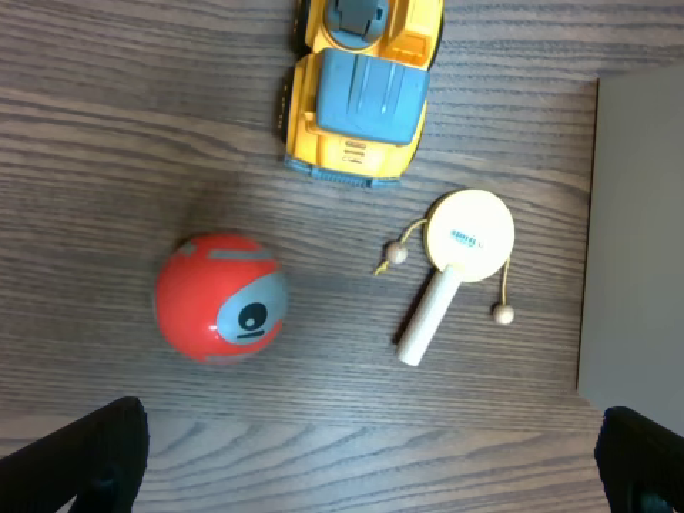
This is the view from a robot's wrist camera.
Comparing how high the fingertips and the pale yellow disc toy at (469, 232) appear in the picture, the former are lower.
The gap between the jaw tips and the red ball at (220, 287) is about 11.1 cm.
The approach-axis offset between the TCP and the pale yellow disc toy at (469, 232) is 15.7 cm.
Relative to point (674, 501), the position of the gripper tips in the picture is higher.
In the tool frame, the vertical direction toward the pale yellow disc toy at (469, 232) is down.
